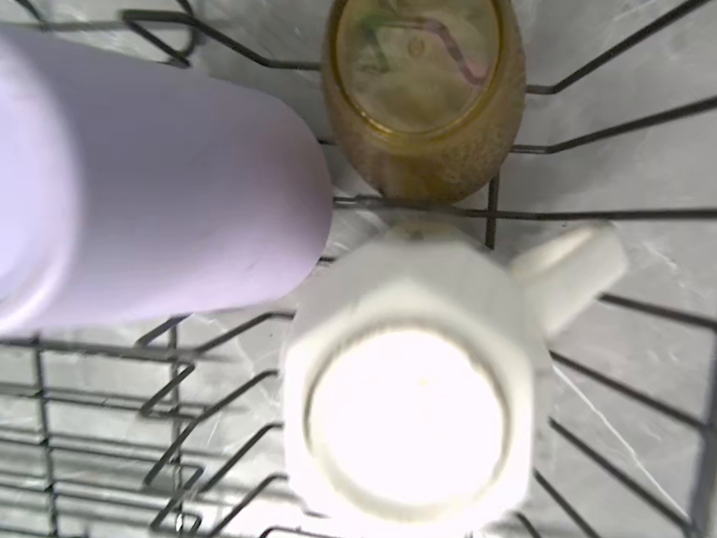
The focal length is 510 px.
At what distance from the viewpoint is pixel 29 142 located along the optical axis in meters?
0.095

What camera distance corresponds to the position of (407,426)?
0.106 metres

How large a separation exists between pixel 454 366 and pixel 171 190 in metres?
0.073

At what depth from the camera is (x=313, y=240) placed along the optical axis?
0.212 meters

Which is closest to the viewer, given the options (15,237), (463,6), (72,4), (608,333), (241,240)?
(15,237)

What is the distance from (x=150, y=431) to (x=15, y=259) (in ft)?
0.652

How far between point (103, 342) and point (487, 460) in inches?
9.08

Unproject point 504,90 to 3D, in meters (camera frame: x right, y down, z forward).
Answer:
(0.038, -0.042, 0.132)

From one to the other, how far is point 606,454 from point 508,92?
176mm

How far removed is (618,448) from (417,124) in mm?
183

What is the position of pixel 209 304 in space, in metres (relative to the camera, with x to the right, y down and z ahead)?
(-0.046, 0.011, 0.162)

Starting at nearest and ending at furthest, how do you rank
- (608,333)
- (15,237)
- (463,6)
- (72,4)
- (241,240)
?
1. (15,237)
2. (463,6)
3. (241,240)
4. (608,333)
5. (72,4)

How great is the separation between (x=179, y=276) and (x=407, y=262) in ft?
0.192

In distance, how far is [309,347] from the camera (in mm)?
111

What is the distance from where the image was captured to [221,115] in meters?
0.149

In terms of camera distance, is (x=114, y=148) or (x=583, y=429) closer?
(x=114, y=148)

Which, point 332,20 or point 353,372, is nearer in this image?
point 353,372

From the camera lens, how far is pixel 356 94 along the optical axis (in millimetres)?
136

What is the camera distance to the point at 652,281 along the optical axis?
0.220 meters

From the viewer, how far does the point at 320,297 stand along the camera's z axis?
12.2 cm

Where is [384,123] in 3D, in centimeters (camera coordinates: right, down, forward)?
(0.7, -3.5, 13.7)

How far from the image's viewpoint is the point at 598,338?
22.7 centimetres

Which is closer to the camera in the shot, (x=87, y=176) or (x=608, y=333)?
(x=87, y=176)
